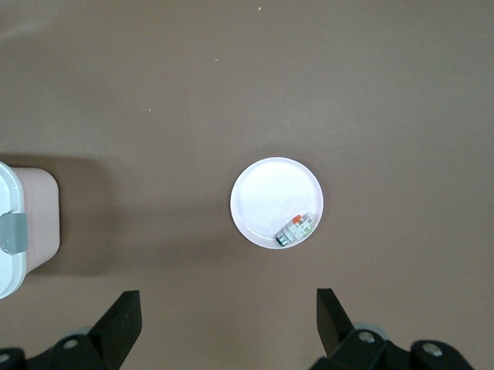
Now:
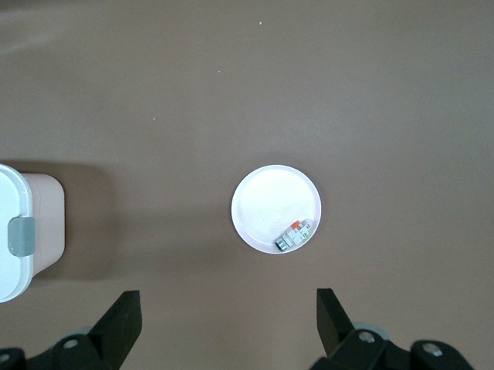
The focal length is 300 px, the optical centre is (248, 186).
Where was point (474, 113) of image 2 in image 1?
[482, 102]
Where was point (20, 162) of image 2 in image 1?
[11, 156]
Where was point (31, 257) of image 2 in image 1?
[23, 254]
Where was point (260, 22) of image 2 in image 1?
[259, 8]
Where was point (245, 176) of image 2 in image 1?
[244, 168]
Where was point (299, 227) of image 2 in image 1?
[301, 222]
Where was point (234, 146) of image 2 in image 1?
[233, 138]
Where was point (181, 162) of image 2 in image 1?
[179, 155]
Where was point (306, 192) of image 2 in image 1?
[308, 185]
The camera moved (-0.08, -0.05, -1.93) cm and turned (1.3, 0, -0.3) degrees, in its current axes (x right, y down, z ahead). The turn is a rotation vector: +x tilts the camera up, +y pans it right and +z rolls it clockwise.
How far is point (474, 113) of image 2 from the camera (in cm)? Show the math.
Match in image 1: (482, 102)
Lens distortion: small
Without the rotation = (482, 102) rotated by (-1.3, 0, 0.3) degrees = (481, 111)
Disparity in x = 481 - 474 = 7 px, too small to triangulate
Estimated depth ~ 60.5 cm
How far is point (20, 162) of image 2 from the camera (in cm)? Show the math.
Match in image 1: (11, 156)
Lens distortion: small
Without the rotation = (11, 156) rotated by (-1.3, 0, 0.3) degrees = (12, 162)
Disparity in x = 12 - 20 = -8 px, too small to triangulate
Estimated depth ~ 63.9 cm
